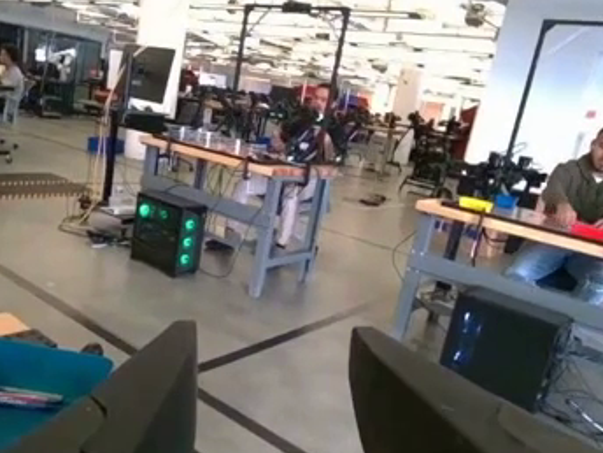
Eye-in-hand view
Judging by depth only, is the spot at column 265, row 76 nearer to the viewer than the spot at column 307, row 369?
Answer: no
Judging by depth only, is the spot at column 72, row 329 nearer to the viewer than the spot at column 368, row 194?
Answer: yes
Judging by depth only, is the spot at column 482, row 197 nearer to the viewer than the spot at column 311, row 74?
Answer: yes
